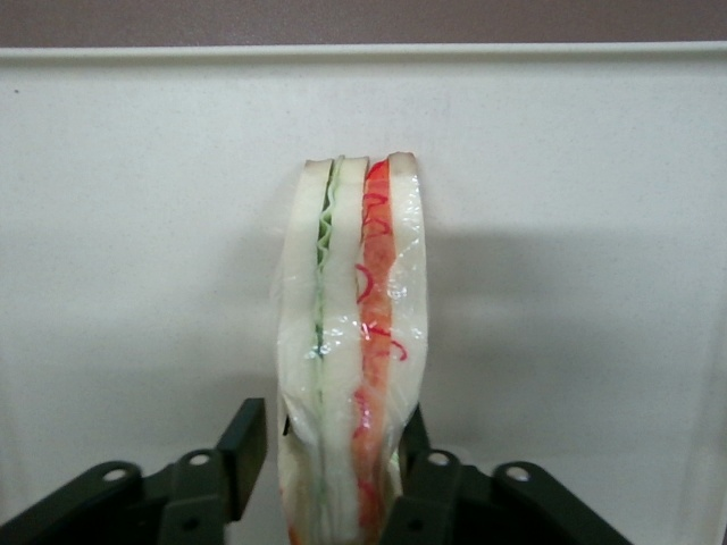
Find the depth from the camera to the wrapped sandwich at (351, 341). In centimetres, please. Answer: about 13.8 cm
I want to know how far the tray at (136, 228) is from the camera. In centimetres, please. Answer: about 19.6 cm
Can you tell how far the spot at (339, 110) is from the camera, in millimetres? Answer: about 184 mm
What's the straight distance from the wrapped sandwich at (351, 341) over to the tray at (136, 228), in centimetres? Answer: about 12.1 cm
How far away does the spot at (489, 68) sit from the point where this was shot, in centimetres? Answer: about 17.9 cm
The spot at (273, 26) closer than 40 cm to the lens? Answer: yes
